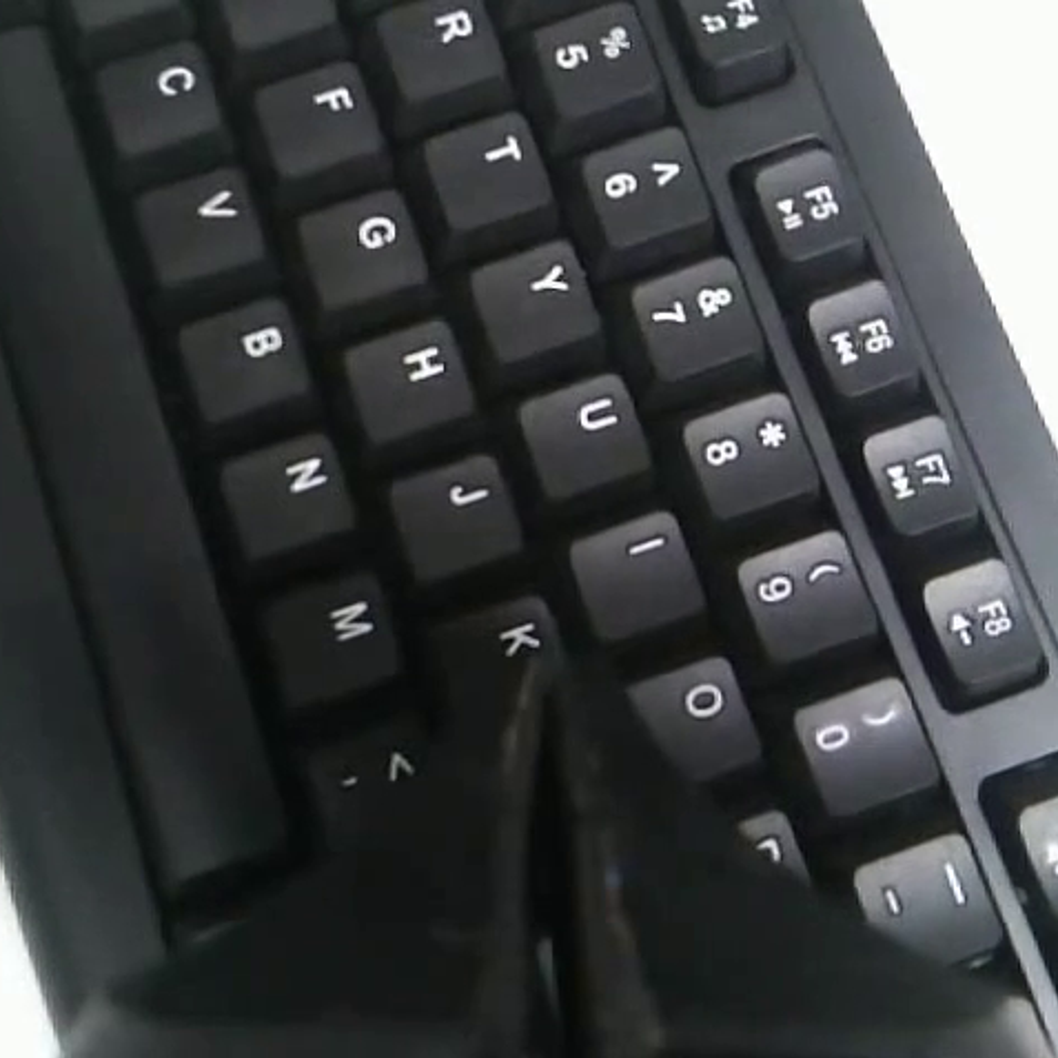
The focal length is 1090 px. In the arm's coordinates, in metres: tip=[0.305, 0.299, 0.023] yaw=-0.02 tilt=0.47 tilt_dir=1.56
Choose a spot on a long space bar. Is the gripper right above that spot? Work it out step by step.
Long space bar: at (69, 444)
Going straight down, the gripper lands at: (543, 777)
Gap right in the picture ≈ -0.061 m
Gap up in the picture ≈ 0.040 m
Picture right, in the arm's axes = (cos(yaw), sin(yaw)) = (cos(-0.02), sin(-0.02)) = (1.000, -0.020)
Picture up, in the arm's axes = (-sin(yaw), cos(yaw)) = (0.020, 1.000)
Move = gap right · picture right + gap up · picture up = -0.061 · (1.000, -0.020) + 0.040 · (0.020, 1.000) = (-0.060, 0.041) m
Target = tip + move = (0.305, 0.299) + (-0.060, 0.041) = (0.245, 0.340) m
Length of the move = √((-0.060)² + 0.041²) = 0.073 m
Lined up (within 0.02 m)? 0.073 ≥ 0.02, so no
